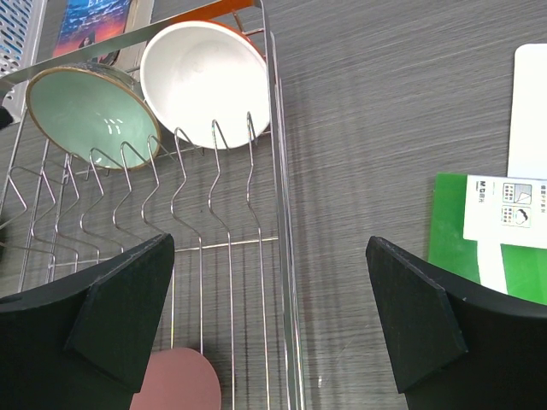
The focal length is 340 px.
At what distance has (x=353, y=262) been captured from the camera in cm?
29.4

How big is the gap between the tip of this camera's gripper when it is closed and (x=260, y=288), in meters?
0.17

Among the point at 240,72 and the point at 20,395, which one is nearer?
the point at 20,395

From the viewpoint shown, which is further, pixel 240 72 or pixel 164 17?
pixel 164 17

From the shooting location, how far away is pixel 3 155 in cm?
48.9

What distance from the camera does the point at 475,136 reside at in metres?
0.29

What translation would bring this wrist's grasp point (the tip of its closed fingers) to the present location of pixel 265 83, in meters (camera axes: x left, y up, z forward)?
(0.005, 0.115, 0.118)

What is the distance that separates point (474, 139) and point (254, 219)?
0.701 ft

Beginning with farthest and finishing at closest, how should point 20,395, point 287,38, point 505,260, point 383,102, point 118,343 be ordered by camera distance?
point 287,38 > point 383,102 > point 505,260 > point 118,343 > point 20,395

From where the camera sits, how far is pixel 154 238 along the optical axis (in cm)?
13.6

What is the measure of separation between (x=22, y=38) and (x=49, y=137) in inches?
12.75

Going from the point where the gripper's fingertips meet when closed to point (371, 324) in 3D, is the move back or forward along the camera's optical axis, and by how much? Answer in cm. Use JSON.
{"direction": "forward", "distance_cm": 12.6}

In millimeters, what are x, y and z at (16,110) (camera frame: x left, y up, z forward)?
(382, 139, 491)

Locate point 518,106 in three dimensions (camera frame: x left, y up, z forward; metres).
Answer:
(-0.210, 0.085, 0.286)

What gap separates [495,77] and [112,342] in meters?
0.36

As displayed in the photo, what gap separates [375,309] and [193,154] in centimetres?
25.1

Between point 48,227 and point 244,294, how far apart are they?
284 mm

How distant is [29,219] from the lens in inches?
17.15

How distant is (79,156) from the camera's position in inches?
13.82

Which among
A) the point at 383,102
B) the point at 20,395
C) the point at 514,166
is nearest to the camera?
the point at 20,395

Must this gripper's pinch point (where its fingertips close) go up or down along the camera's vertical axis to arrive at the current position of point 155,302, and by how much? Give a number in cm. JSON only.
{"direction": "down", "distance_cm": 2.0}

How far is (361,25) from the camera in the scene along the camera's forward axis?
14.24 inches

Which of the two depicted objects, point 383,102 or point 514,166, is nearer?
point 514,166

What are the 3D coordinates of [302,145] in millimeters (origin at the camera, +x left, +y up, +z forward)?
(-29, 60, 342)

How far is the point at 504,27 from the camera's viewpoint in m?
0.31

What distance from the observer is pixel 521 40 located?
0.995ft

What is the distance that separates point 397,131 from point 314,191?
0.10m
